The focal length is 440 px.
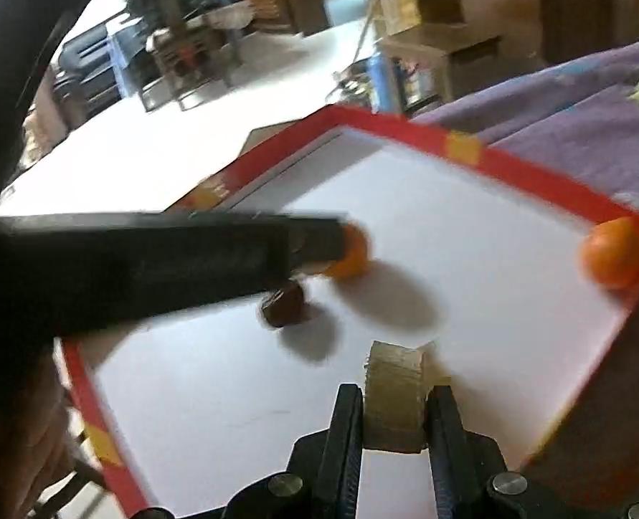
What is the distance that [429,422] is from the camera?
0.101m

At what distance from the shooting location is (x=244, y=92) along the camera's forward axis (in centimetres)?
278.1

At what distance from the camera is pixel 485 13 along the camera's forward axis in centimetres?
140.9

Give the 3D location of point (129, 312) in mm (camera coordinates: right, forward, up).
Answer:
(-31, 68, -8)

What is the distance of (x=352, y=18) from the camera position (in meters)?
3.525

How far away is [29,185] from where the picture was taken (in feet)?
10.236

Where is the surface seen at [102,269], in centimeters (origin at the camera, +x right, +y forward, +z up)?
(-3.4, 6.3, -0.1)

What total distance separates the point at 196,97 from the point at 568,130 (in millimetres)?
3157

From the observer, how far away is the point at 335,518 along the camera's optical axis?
0.221 ft

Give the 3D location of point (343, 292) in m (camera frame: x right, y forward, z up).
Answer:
(0.012, 0.224, -0.017)

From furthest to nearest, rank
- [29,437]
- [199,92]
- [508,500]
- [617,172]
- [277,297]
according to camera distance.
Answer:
[199,92], [617,172], [277,297], [29,437], [508,500]

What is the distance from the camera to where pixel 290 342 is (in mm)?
211

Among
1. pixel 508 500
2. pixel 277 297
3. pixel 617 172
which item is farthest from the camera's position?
pixel 617 172

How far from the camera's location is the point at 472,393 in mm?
166

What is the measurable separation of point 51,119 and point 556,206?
436.8 cm

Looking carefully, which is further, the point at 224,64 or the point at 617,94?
the point at 224,64

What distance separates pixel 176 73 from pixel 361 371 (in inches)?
134.77

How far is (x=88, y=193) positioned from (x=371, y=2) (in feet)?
6.353

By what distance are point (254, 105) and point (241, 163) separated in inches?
94.69

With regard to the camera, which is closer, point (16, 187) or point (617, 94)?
point (617, 94)

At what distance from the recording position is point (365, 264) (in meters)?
0.224

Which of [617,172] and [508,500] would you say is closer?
[508,500]

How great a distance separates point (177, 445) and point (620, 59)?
1.689ft
